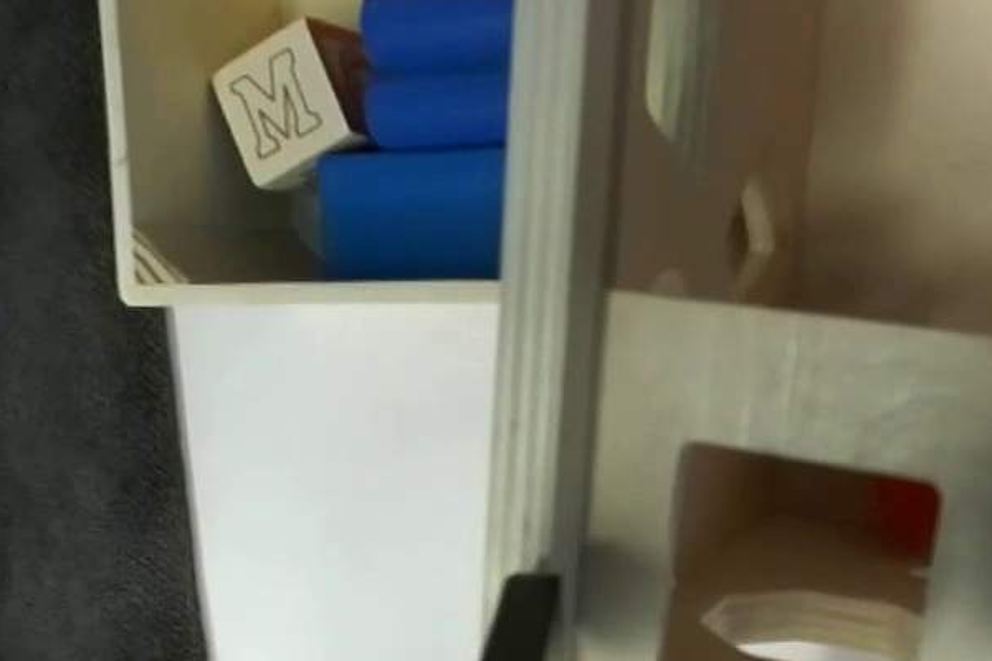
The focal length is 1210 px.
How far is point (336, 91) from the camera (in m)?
0.284
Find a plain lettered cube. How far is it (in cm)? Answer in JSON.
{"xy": [286, 85], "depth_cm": 28.6}
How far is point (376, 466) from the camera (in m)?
0.333
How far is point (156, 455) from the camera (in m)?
0.347
